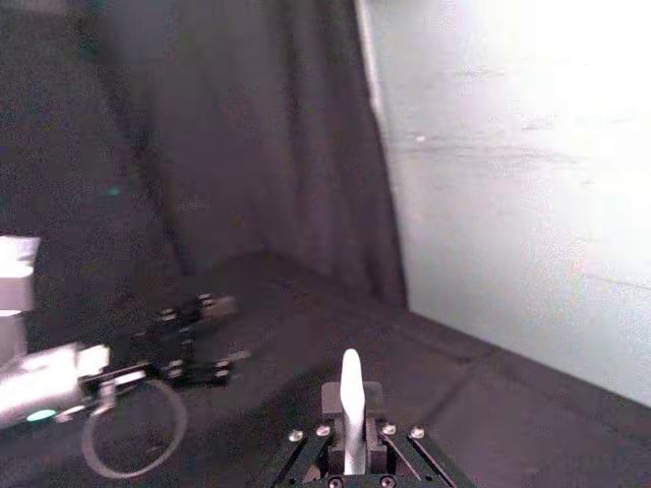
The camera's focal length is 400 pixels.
[request] Would you say pixel x=237, y=268 sits under 10 inches away from the camera? Write 1 for yes and 0 for no.
[reply] 0
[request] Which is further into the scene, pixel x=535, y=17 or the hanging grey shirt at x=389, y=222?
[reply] Not in view.
[request] Depth of the dark curtain at x=234, y=132 from the viewer in inches? Round it.
[reply] 32 inches.
